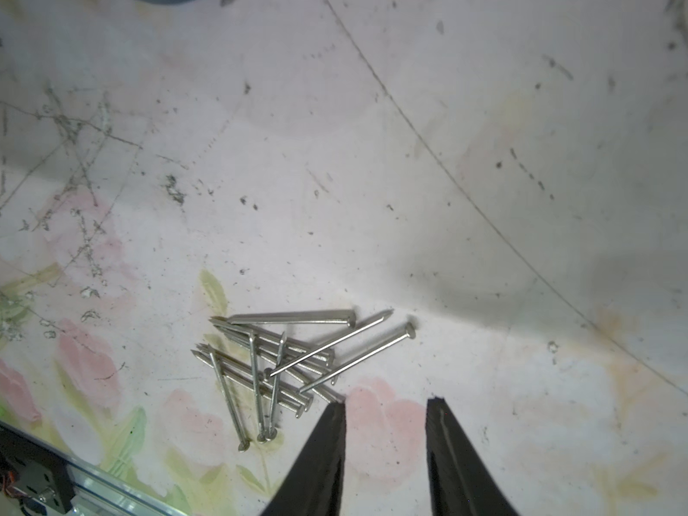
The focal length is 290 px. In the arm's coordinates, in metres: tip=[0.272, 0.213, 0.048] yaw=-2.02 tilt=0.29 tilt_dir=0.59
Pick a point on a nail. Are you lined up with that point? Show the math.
Nail: at (374, 320)
Going straight down, the gripper lands at: (406, 342)
Gap right in the image ≈ -0.015 m
Gap up in the image ≈ 0.010 m
Image right, in the arm's axes = (cos(yaw), sin(yaw)) = (cos(-2.02), sin(-2.02)) = (-0.434, -0.901)
Image up, in the arm's axes = (-sin(yaw), cos(yaw)) = (0.901, -0.434)
Move = gap right × image right + gap up × image up = -0.015 × (-0.434, -0.901) + 0.010 × (0.901, -0.434) = (0.016, 0.009) m
New position = tip + move = (0.272, 0.213) + (0.016, 0.009) = (0.288, 0.222) m
Distance to move = √(0.016² + 0.009²) = 0.018 m
Lined up (within 0.02 m)? 0.018 < 0.02, so yes
